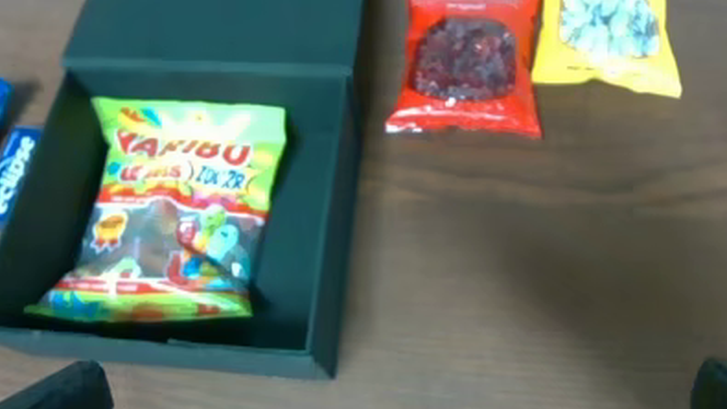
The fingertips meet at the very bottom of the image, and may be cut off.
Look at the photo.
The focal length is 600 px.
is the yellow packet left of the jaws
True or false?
False
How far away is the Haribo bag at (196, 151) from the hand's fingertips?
Roughly 36.1 cm
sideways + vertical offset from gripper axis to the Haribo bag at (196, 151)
Left: 14.1 cm / down: 8.1 cm
